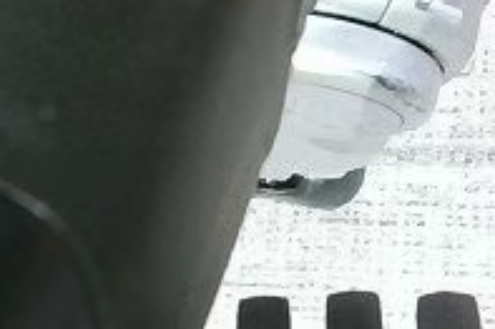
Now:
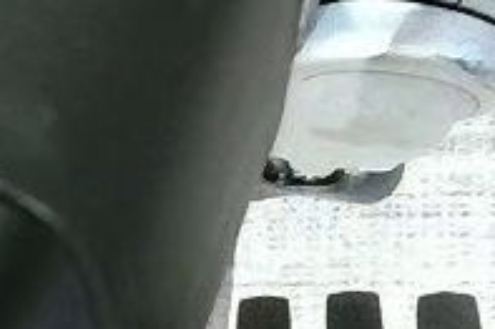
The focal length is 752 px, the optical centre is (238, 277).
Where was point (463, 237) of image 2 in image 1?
[417, 246]
